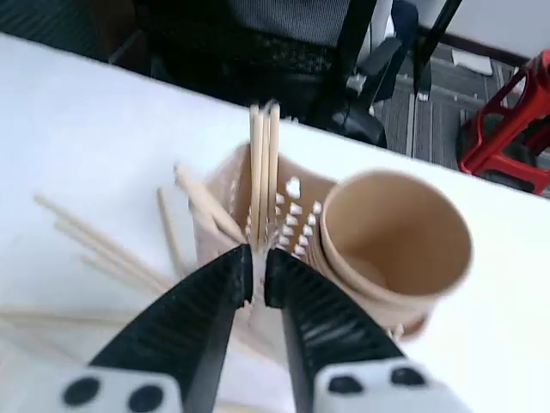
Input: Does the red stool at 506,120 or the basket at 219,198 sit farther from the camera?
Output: The red stool.
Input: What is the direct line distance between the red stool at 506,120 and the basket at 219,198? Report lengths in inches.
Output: 48.0 in.
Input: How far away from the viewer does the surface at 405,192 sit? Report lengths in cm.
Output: 20.4 cm.
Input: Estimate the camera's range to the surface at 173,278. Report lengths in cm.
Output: 35.4 cm.
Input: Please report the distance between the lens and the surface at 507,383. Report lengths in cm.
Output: 34.0 cm.
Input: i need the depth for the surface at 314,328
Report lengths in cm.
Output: 9.8 cm.
